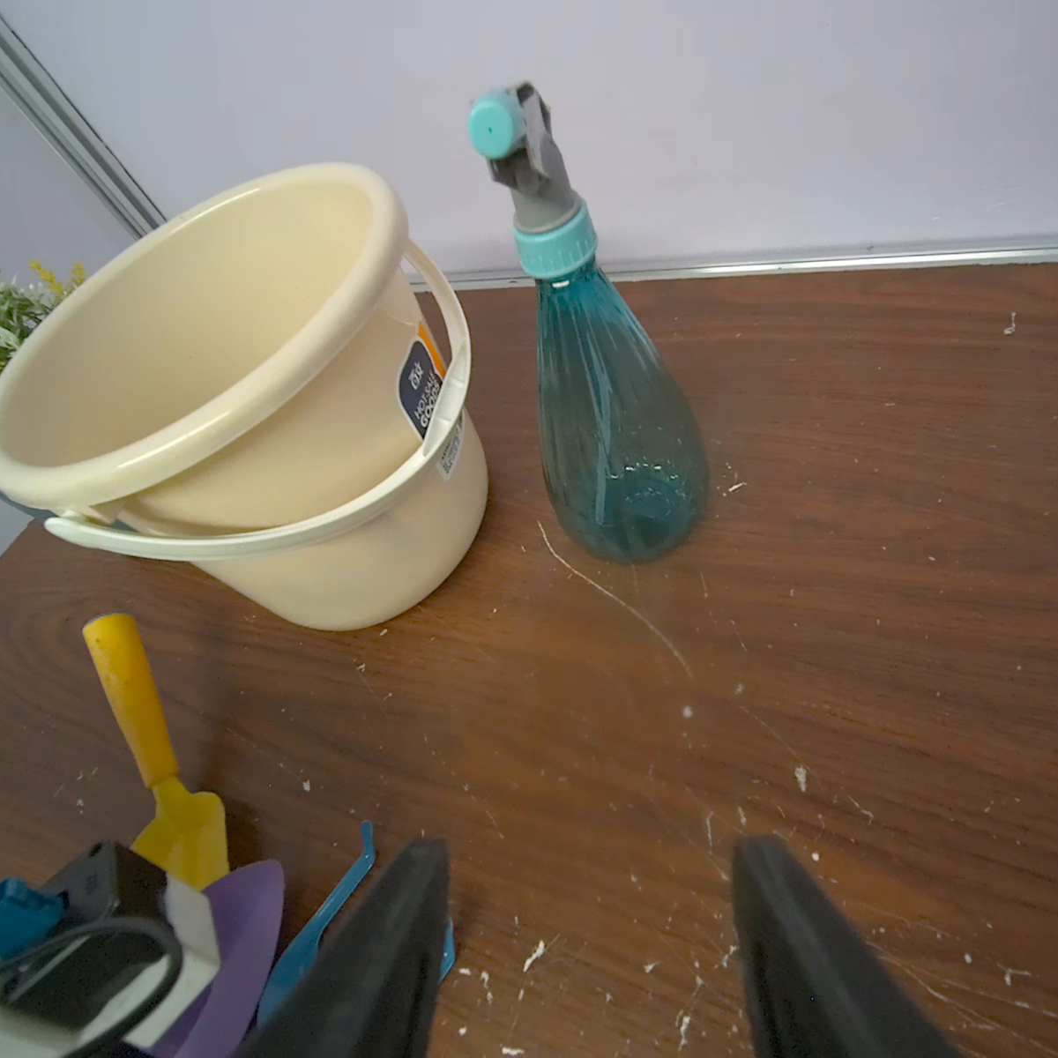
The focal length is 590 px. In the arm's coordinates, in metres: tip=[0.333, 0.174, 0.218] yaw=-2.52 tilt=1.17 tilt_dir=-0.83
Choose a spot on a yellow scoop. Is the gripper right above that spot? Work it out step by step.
Yellow scoop: at (179, 839)
Where the gripper would land: (696, 986)
Error right in the picture: about -0.280 m
Error up in the picture: about 0.066 m
Picture right, in the arm's axes = (cos(yaw), sin(yaw)) = (cos(-2.52), sin(-2.52)) = (-0.813, -0.582)
Picture up, in the arm's axes = (-sin(yaw), cos(yaw)) = (0.582, -0.813)
Move = error right * picture right + error up * picture up = -0.280 * (-0.813, -0.582) + 0.066 * (0.582, -0.813) = (0.266, 0.109) m
New position = tip + move = (0.333, 0.174) + (0.266, 0.109) = (0.599, 0.283) m
Distance to move = sqrt(0.266^2 + 0.109^2) = 0.287 m
Lined up (within 0.02 m)? 0.287 >= 0.02, so no
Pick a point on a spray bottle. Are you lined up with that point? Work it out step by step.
Spray bottle: at (626, 472)
Where the gripper would land: (696, 986)
Error right in the picture: about -0.001 m
Error up in the picture: about 0.198 m
Picture right, in the arm's axes = (cos(yaw), sin(yaw)) = (cos(-2.52), sin(-2.52)) = (-0.813, -0.582)
Picture up, in the arm's axes = (-sin(yaw), cos(yaw)) = (0.582, -0.813)
Move = error right * picture right + error up * picture up = -0.001 * (-0.813, -0.582) + 0.198 * (0.582, -0.813) = (0.116, -0.160) m
New position = tip + move = (0.333, 0.174) + (0.116, -0.160) = (0.449, 0.014) m
Distance to move = sqrt(0.116^2 + (-0.160)^2) = 0.198 m
Lined up (within 0.02 m)? 0.198 >= 0.02, so no
